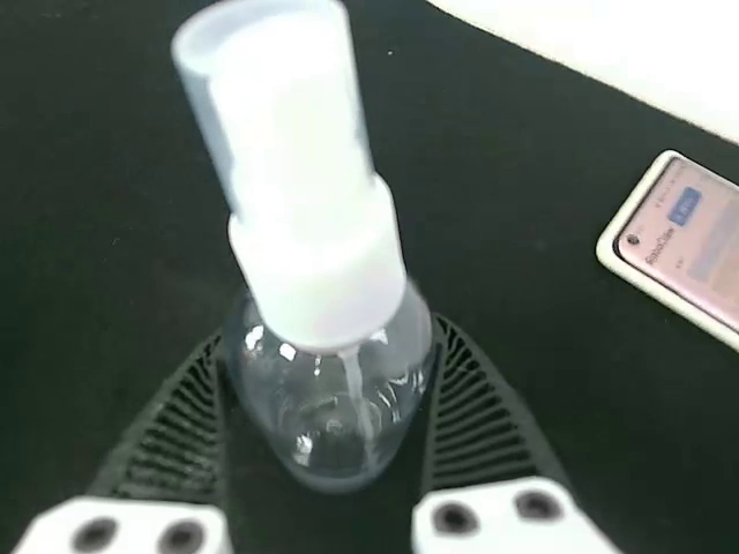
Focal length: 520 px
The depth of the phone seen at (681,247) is 0.216 metres.
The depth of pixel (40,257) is 0.196 metres.
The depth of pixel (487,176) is 0.237 metres.
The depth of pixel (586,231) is 0.225 metres.
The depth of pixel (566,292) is 0.208 metres.
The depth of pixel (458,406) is 0.105 metres.
